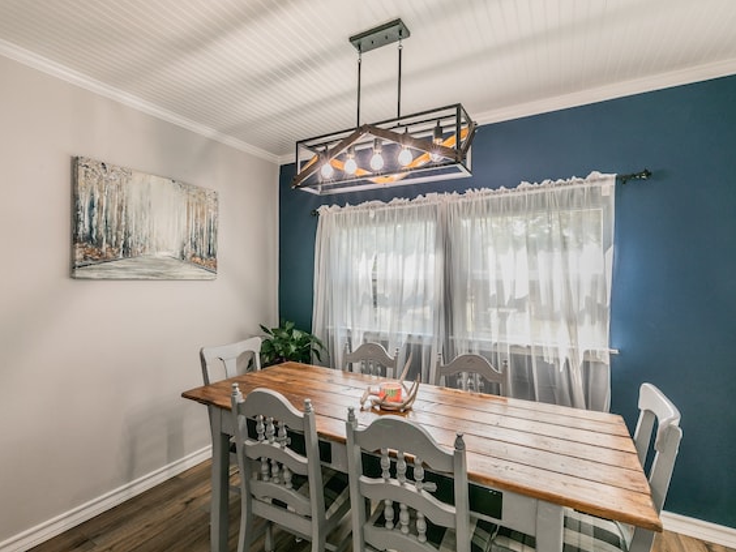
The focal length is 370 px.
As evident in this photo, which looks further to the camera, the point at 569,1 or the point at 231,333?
the point at 231,333

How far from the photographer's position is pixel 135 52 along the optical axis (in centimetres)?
199

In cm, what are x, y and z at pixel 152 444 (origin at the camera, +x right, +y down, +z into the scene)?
(-157, 122, 262)

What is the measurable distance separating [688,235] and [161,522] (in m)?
3.61

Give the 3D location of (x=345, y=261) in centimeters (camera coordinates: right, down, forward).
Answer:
(-22, -13, 336)

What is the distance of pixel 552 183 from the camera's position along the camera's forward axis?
2.58 m

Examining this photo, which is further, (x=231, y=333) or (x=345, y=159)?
(x=231, y=333)

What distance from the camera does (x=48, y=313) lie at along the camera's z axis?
6.79 ft

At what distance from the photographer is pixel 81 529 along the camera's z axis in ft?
7.03

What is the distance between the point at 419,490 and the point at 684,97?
8.81 feet

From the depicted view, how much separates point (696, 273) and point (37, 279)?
3.81m

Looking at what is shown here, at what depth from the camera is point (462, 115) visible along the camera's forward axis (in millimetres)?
1657

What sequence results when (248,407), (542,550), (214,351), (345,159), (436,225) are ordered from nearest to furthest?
(542,550) < (248,407) < (345,159) < (214,351) < (436,225)

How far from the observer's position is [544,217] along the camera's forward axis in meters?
2.60

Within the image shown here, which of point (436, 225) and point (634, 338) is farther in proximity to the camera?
point (436, 225)

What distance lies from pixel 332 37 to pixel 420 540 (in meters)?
2.26

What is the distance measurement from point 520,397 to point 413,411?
3.93 ft

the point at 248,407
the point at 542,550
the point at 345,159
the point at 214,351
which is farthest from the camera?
the point at 214,351

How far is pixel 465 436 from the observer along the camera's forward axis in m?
1.58

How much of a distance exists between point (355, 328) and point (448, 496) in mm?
1848

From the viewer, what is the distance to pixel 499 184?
9.15 ft

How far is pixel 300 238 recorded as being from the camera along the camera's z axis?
12.0 feet

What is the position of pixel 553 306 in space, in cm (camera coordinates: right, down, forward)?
(124, 20, 256)
